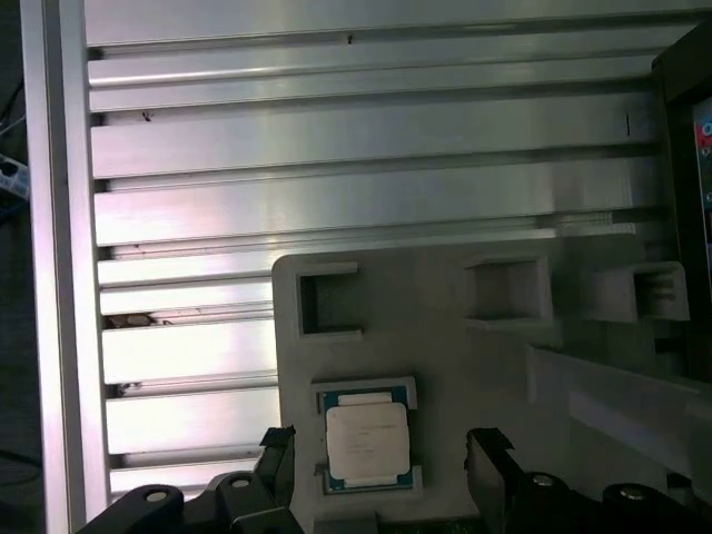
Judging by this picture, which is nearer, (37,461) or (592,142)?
(592,142)

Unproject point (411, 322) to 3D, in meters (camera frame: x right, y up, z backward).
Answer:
(0.031, -0.028, -0.249)

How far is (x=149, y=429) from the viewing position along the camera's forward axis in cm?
25.0

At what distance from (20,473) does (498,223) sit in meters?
1.285

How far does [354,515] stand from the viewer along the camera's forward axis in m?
0.243

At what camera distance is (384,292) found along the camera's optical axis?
0.819 feet

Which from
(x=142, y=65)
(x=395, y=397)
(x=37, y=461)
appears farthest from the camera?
(x=37, y=461)

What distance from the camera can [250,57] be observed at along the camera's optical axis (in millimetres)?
259

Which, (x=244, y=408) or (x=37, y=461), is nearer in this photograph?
(x=244, y=408)

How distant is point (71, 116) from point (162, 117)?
5.2 centimetres

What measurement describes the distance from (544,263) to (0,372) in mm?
1282

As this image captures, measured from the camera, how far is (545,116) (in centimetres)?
26.2

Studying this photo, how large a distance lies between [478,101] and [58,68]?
250 millimetres

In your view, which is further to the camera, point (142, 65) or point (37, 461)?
point (37, 461)

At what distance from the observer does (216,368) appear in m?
0.252

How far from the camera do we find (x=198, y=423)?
9.87 inches

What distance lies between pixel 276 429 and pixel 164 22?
9.74 inches

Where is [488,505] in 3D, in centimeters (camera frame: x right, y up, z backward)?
(3.5, -6.1, -11.5)

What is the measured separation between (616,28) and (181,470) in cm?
36.8

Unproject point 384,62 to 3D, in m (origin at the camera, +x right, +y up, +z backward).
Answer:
(0.017, 0.125, -0.262)

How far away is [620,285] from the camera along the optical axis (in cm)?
22.0

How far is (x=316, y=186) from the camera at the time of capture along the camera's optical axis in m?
0.257

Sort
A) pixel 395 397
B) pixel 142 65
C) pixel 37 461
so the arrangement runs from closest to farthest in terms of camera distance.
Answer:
1. pixel 395 397
2. pixel 142 65
3. pixel 37 461
